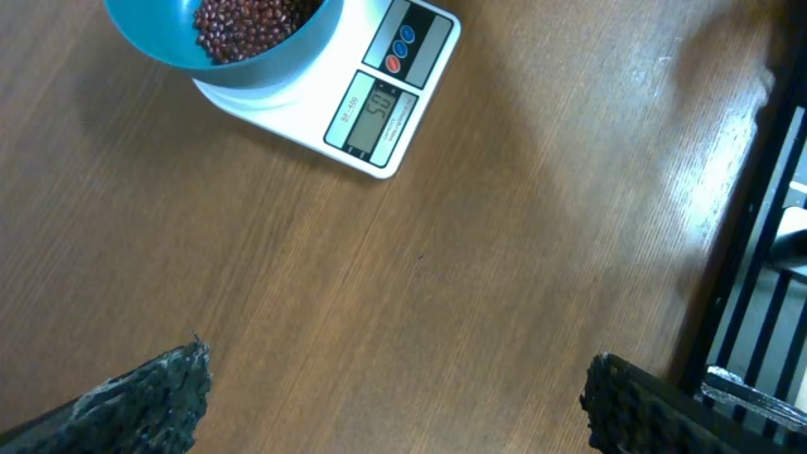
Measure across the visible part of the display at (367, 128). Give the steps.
True size ≈ 5.1 cm
Opposite edges: (358, 148), (385, 93)
Size in pixels = √((385 - 358)² + (148 - 93)²) = 61 px
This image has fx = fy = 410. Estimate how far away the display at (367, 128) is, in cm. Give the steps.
Distance = focal length · true size / size in pixels = 410 · 5.1 / 61 = 34.3 cm
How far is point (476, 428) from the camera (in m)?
0.305
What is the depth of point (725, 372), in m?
0.280
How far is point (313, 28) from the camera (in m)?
0.266
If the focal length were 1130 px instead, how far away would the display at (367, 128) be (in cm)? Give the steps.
Distance = focal length · true size / size in pixels = 1130 · 5.1 / 61 = 94.5 cm
